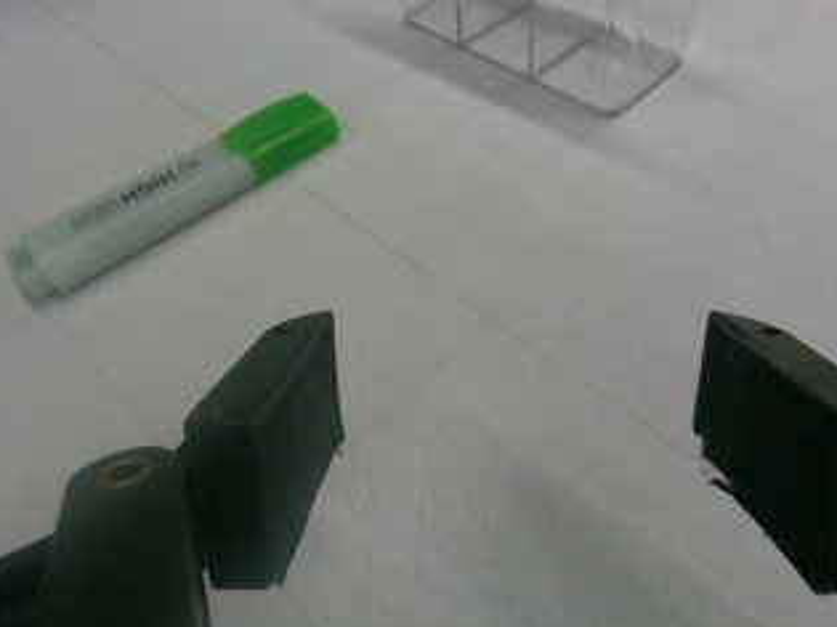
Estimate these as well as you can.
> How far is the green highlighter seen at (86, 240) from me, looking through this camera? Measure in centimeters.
Its depth is about 19 centimeters.
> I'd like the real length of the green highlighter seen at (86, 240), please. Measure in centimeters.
close to 12 centimeters
